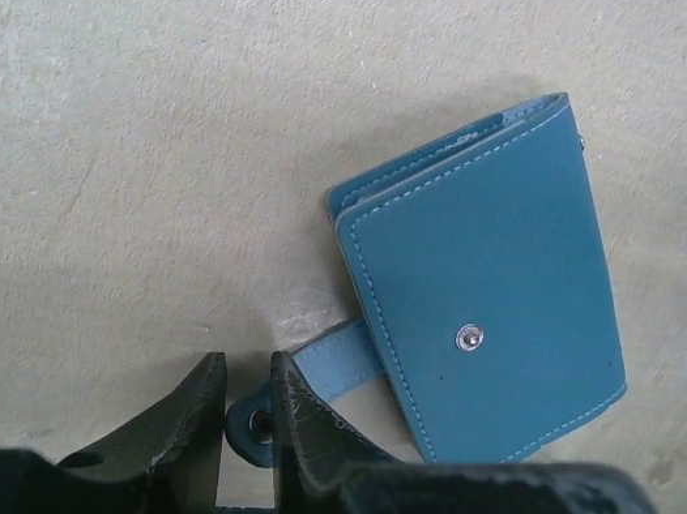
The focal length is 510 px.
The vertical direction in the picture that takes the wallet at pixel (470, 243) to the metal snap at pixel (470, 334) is down.
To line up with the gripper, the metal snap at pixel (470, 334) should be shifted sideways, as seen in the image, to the left.
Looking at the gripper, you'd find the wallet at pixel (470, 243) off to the right in this shot.
